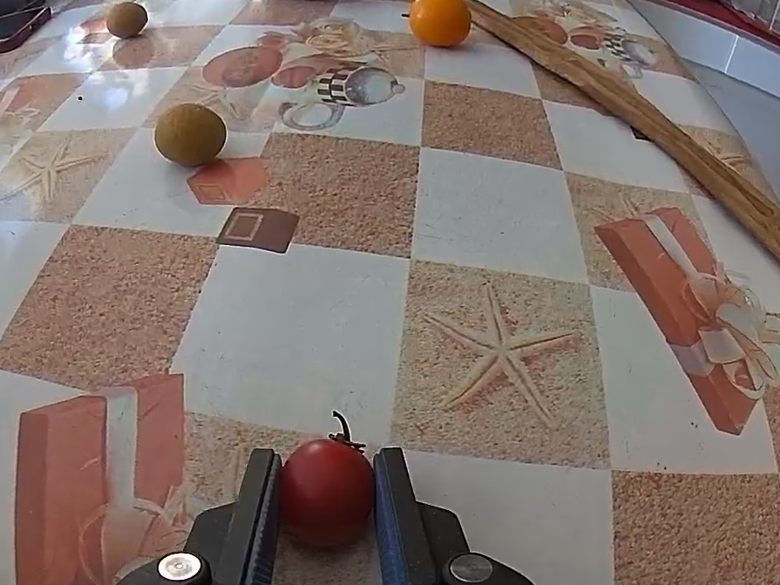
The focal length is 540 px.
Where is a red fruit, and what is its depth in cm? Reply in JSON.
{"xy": [329, 480], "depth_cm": 10.7}
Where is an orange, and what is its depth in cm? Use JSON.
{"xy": [441, 20], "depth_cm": 25.8}
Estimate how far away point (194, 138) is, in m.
0.193
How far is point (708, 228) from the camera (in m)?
0.183
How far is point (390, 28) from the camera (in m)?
0.296
